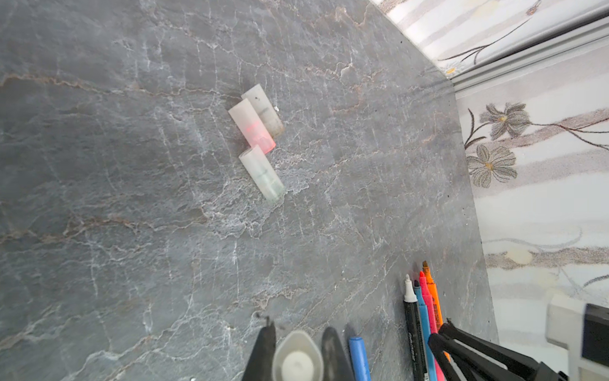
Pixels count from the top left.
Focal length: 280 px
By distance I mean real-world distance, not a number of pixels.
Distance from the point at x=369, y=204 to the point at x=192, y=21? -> ~22.1 centimeters
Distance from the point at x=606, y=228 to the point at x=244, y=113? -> ~75.0 centimeters
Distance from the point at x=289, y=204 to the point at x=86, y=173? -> ~12.7 centimeters
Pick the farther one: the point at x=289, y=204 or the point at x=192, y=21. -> the point at x=289, y=204
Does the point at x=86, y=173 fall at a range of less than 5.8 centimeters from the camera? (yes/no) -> no
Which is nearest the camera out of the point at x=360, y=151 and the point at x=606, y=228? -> the point at x=360, y=151
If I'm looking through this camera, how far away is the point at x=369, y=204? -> ~30.2 centimeters
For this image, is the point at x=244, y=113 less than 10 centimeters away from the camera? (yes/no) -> no
